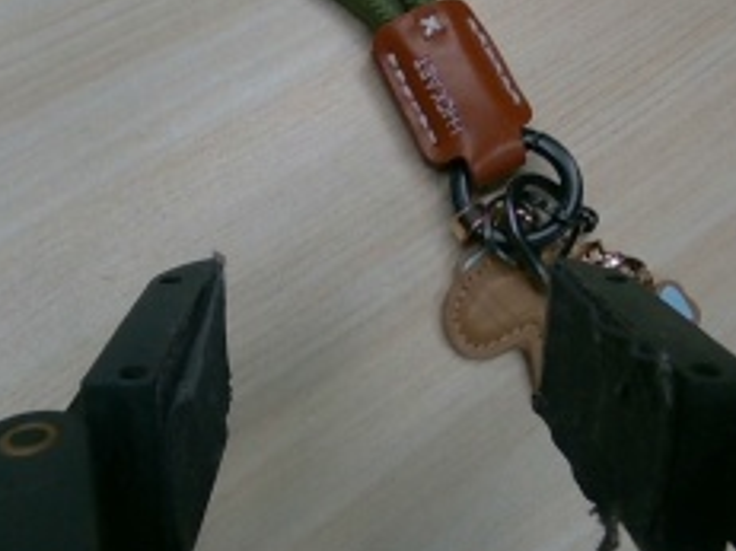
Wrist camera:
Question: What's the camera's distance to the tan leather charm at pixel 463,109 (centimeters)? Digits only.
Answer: 15.2

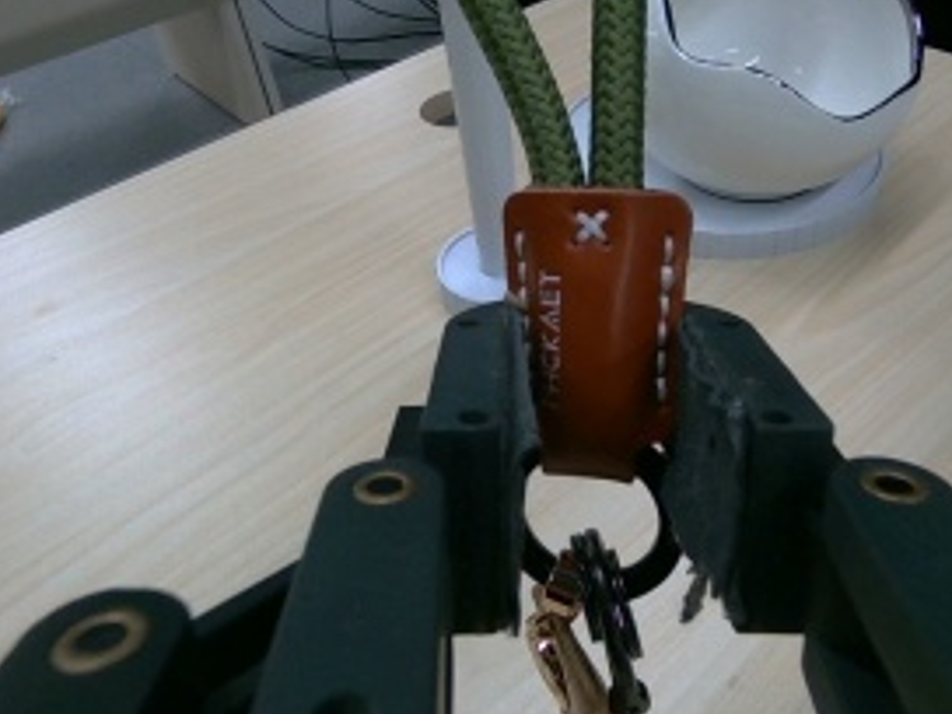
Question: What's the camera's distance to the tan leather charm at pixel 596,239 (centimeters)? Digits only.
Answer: 8.8

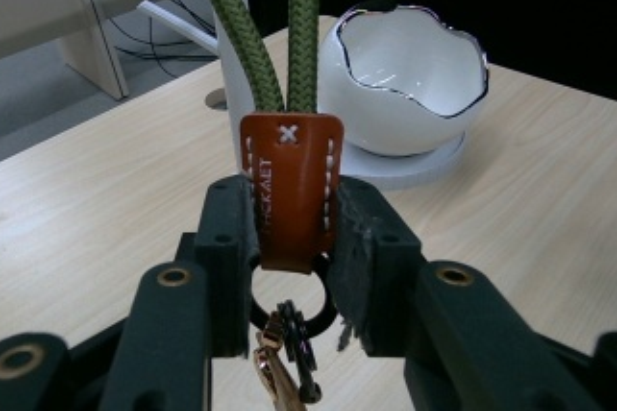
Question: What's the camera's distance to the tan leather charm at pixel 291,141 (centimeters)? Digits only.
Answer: 8.8

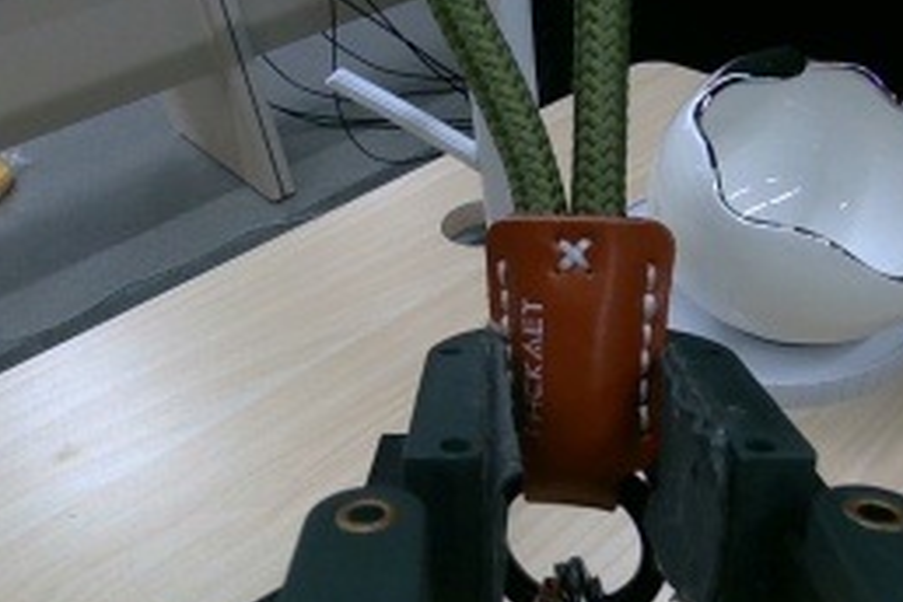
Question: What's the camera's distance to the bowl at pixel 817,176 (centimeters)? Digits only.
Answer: 37.7

